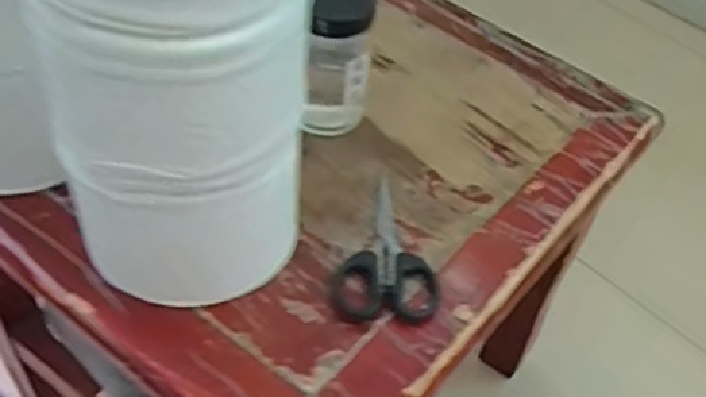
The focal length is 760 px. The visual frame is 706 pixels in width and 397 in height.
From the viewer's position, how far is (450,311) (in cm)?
46.8

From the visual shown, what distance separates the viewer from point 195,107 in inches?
14.31

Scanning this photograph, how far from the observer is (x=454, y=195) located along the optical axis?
548 mm

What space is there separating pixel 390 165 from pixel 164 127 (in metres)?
0.23

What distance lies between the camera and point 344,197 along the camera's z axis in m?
0.54

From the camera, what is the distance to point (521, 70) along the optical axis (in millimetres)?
640

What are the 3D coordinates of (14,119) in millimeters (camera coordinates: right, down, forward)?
(-323, -74, 747)

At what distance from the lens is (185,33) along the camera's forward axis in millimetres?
339

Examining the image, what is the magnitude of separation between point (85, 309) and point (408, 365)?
0.649ft

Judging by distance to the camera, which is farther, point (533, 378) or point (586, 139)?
point (533, 378)

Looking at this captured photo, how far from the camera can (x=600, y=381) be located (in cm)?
90.7

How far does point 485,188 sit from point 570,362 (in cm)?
44.6

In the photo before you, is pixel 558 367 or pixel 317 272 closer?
pixel 317 272

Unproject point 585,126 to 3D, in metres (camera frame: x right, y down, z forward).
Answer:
(0.185, -0.057, 0.602)

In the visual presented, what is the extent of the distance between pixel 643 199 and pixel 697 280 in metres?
0.13

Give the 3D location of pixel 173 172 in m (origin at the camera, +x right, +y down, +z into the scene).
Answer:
(-0.090, -0.013, 0.389)

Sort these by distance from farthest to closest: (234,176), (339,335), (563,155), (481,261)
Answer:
(563,155)
(481,261)
(339,335)
(234,176)

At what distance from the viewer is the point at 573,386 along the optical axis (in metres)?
0.90

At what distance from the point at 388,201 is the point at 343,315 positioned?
0.11 m

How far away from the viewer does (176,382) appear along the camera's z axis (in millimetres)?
424

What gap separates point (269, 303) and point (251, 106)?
0.15 m

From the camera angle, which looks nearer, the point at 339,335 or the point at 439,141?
the point at 339,335

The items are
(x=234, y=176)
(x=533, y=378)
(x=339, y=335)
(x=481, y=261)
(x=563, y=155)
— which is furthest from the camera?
(x=533, y=378)
